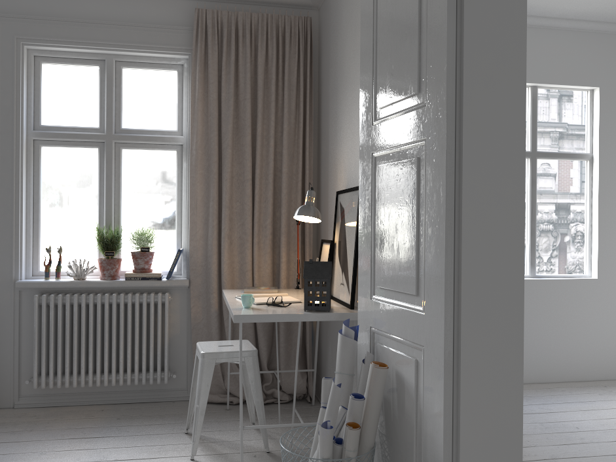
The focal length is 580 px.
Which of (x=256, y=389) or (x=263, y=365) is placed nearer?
(x=256, y=389)

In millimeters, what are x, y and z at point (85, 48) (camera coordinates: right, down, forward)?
(-1472, -1210, 3825)

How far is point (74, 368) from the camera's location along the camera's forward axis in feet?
12.1

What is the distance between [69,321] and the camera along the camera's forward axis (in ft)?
12.2

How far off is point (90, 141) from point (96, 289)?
1001 millimetres

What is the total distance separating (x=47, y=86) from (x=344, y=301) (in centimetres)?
251

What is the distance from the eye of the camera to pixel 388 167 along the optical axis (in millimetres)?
2260

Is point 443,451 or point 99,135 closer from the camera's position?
point 443,451

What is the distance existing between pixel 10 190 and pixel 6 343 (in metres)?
0.99

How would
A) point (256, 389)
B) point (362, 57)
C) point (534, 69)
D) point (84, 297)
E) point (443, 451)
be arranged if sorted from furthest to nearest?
point (534, 69), point (84, 297), point (256, 389), point (362, 57), point (443, 451)

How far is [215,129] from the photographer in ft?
12.7

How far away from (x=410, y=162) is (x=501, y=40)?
50cm

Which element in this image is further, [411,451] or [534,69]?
[534,69]

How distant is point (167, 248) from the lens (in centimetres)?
405

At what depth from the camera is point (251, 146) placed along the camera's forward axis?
13.0 ft

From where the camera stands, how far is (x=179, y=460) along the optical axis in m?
2.93

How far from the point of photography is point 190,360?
3953 millimetres

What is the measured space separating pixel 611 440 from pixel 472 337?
1.99 m

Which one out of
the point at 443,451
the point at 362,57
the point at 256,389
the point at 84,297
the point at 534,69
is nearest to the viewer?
the point at 443,451

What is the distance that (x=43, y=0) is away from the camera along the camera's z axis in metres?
3.78

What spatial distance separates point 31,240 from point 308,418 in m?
2.15

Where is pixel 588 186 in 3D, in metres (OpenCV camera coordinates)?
(2.24, -0.35, 4.65)

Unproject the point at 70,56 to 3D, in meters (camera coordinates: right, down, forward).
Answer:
(-1.59, -1.17, 3.88)
